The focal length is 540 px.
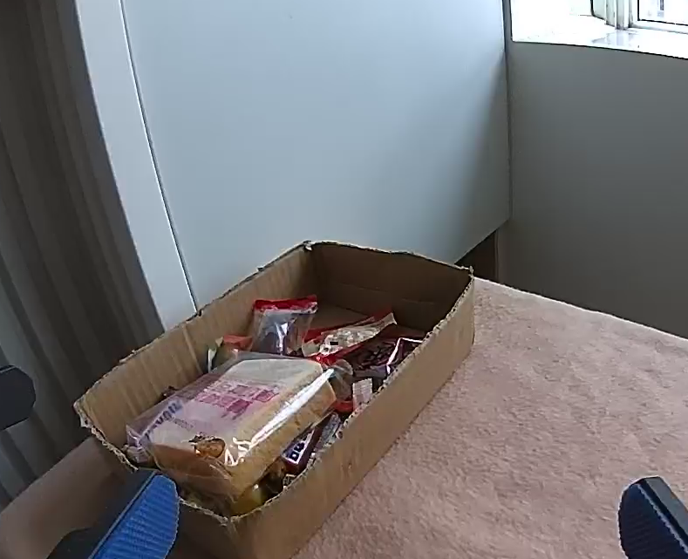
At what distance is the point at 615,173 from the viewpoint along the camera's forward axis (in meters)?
0.74

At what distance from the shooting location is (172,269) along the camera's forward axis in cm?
42.3

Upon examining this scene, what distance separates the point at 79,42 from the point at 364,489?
1.151ft

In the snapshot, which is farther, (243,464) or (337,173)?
(337,173)

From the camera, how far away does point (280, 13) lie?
448 millimetres

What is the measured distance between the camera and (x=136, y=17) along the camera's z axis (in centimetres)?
34.6

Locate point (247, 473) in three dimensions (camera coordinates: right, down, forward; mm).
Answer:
(-53, 102, 270)

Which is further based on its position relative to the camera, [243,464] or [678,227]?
[678,227]

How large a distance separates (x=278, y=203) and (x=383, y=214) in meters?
0.17

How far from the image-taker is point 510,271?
95.6cm

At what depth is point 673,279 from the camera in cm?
74.0

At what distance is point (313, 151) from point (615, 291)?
587 millimetres

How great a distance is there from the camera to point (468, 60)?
2.302 ft

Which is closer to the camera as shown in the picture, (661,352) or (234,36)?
(661,352)

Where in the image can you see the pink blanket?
(566, 558)

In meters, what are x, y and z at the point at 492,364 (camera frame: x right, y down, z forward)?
(0.109, 0.063, 0.384)

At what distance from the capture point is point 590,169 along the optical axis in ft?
2.53

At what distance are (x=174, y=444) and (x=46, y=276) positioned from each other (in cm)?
28.4
